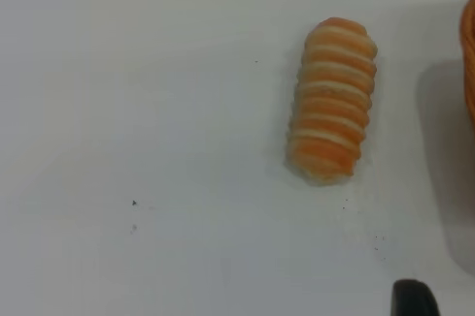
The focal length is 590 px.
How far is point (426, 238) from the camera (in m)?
0.48
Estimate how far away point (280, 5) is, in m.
0.55
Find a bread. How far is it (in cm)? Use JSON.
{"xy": [333, 99], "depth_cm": 47.6}
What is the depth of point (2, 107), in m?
0.49
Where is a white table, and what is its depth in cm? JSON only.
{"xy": [145, 267], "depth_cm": 45.2}
